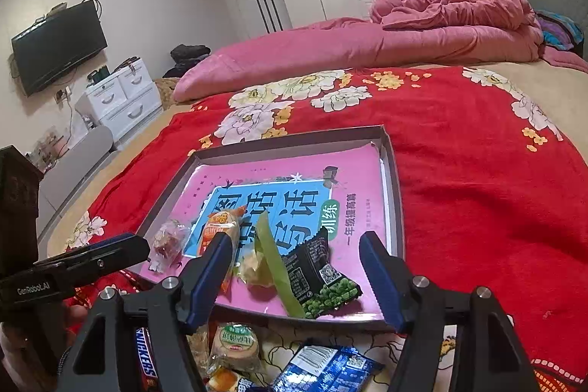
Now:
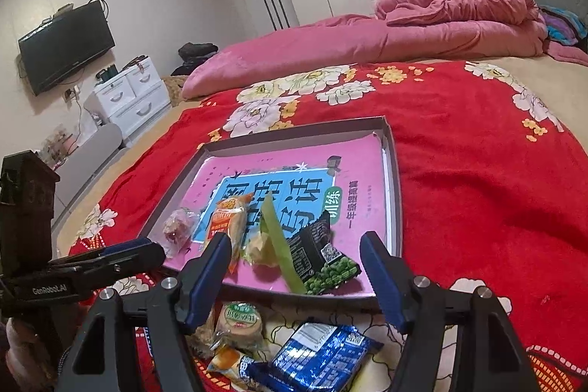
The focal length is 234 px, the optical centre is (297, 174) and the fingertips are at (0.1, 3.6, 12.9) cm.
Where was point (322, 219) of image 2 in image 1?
[319, 237]
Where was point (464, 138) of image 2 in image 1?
[464, 147]
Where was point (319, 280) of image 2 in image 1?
[318, 302]
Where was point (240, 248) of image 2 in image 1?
[233, 265]
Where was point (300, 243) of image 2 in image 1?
[296, 262]
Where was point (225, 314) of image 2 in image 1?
[220, 336]
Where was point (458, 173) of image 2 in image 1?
[462, 186]
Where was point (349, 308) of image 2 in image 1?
[349, 329]
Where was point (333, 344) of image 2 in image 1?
[334, 368]
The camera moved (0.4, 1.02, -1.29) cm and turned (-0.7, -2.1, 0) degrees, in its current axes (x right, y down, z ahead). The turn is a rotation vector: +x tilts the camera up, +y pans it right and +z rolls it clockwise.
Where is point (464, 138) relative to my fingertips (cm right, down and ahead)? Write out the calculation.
In image 1: (464, 147)
Lens distortion: large, but it mostly cancels out here
Without the rotation = (464, 147) rotated by (0.7, 2.1, 0) degrees = (478, 143)
Shift in x = 478 − 464 = 14 px
Pixels from centre = 478 − 297 = 181 px
Depth = (focal length × move right − pixels from centre × move ahead) / shift = (234 × 0.4 − 181 × (-1.29)) / 14 = (93.6 − (-233.49)) / 14 = 327.09 / 14 = 23.4 cm
Right of the camera ≈ 20.7 cm
Down from the camera ≈ -4.5 cm
Offset = (right, down, depth) − fingertips = (20.7, -4.5, 23.4) − (0.1, 3.6, 12.9) = (20.6, -8.1, 10.5) cm
Is that point where the fingertips would close? no
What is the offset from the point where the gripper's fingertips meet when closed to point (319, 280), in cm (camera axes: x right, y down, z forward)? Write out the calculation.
In image 1: (318, 302)
Lens distortion: too large to triangulate
Depth ≈ 16.6 cm
Right of the camera ≈ 1.7 cm
Down from the camera ≈ 8.1 cm
Offset = (right, down, depth) − fingertips = (1.7, 8.1, 16.6) − (0.1, 3.6, 12.9) = (1.6, 4.5, 3.7) cm
Is that point where the fingertips would close? no
